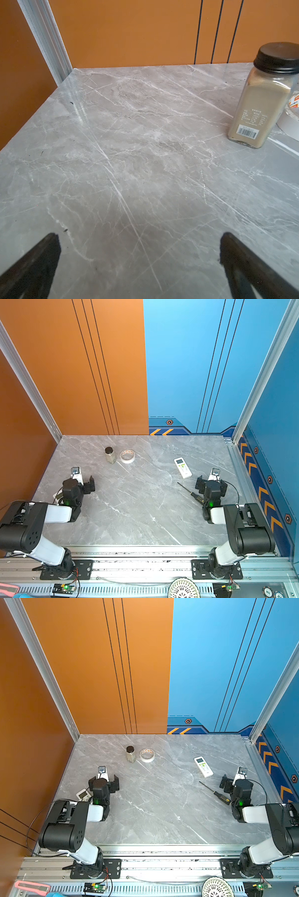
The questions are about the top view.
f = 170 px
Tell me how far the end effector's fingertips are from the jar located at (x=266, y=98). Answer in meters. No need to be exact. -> 0.18 meters
